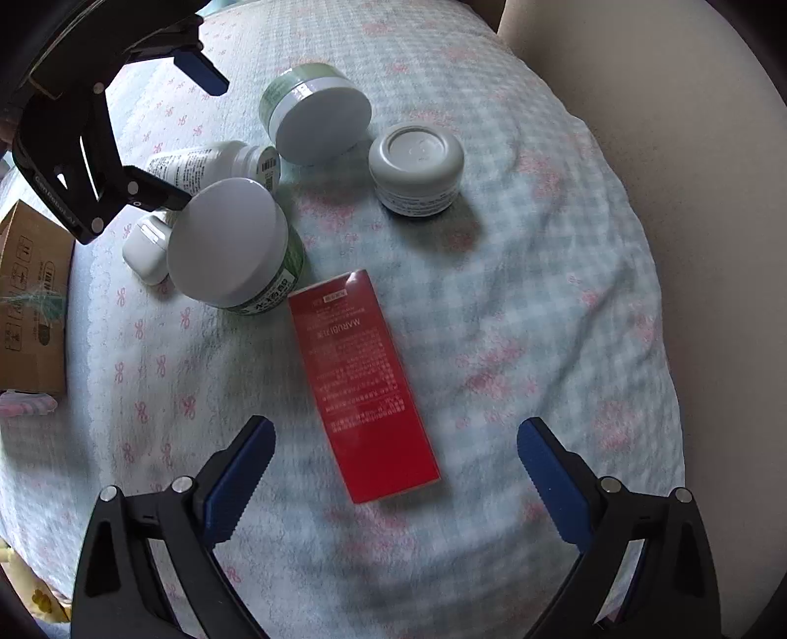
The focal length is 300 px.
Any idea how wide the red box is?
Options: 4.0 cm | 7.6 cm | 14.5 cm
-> 4.0 cm
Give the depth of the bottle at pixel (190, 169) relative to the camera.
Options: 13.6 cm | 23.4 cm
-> 13.6 cm
